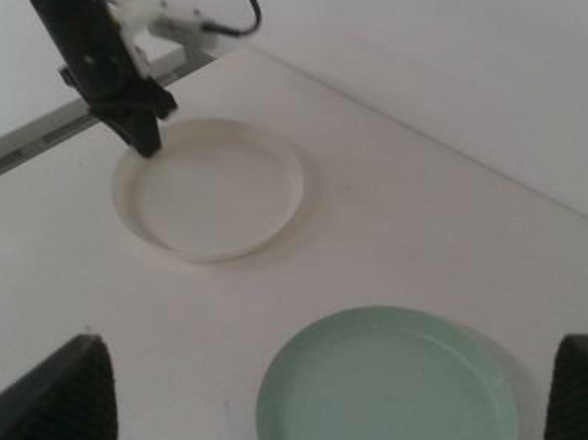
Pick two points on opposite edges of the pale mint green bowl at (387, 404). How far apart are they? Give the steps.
Actual size ≈ 18.4 cm
Opposite edges: (259, 395), (512, 395)
Apparent size = 512 - 259 = 253 px
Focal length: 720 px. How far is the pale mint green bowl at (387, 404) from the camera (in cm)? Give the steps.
Distance = focal length * actual size / apparent size = 720 * 18.4 / 253 = 52.4 cm
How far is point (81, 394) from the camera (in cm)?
10.2
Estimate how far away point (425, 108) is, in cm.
74.0
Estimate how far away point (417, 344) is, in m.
0.57
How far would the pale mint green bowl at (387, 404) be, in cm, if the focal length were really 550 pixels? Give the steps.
Distance = focal length * actual size / apparent size = 550 * 18.4 / 253 = 40.0 cm
